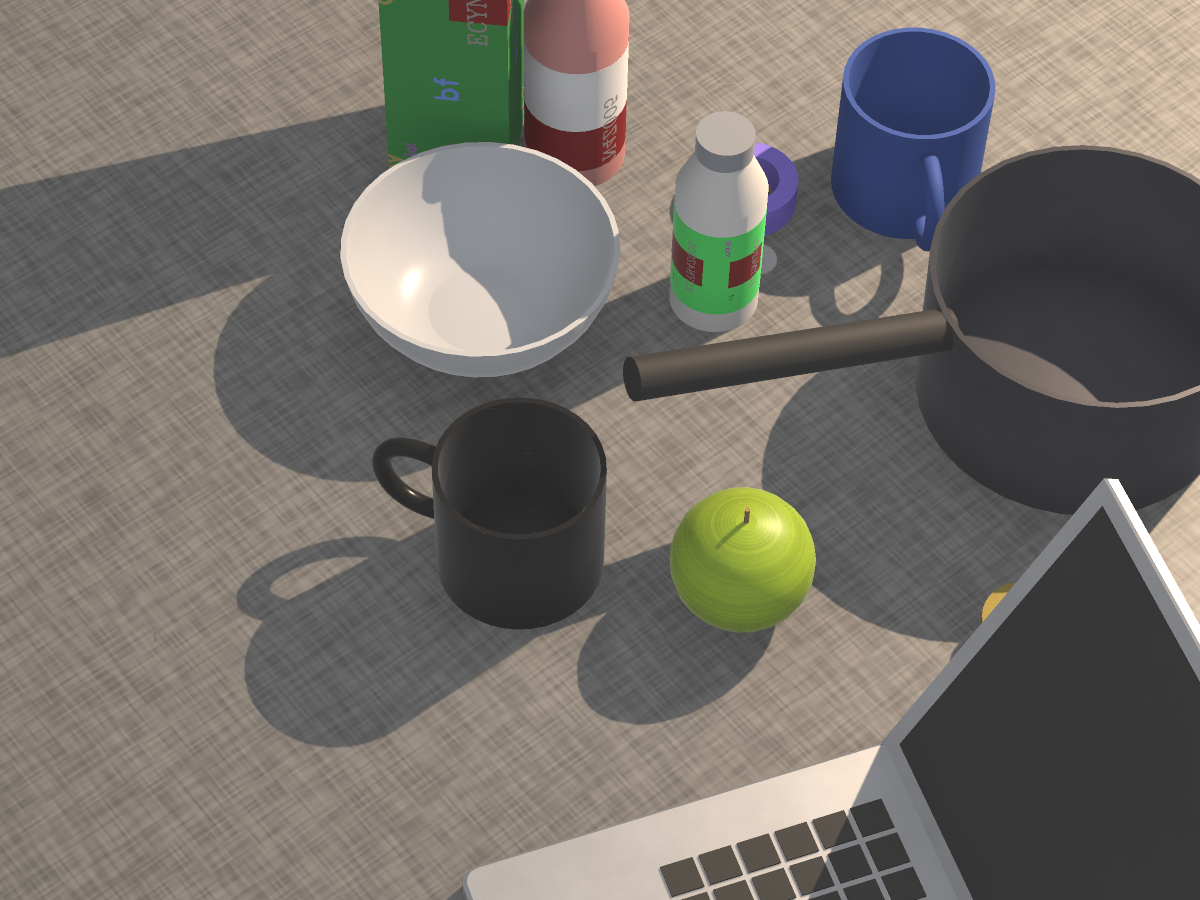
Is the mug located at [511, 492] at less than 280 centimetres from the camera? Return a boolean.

true

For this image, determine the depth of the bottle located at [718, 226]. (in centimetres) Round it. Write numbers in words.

one hundred forty-nine centimetres

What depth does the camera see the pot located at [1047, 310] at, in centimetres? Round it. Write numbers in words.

one hundred fifty-six centimetres

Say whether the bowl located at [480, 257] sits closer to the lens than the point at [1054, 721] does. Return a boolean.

false

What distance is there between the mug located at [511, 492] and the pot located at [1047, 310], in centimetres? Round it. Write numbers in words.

thirty-one centimetres

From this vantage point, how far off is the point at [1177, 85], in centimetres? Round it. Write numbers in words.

one hundred sixty-seven centimetres

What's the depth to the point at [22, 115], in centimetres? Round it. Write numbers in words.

one hundred sixty-four centimetres

